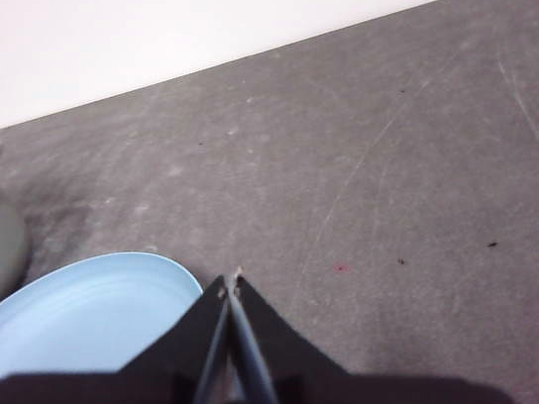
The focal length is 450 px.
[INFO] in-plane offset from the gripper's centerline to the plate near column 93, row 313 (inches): 3.9 to the left, 4.8 down
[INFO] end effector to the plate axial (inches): 6.2
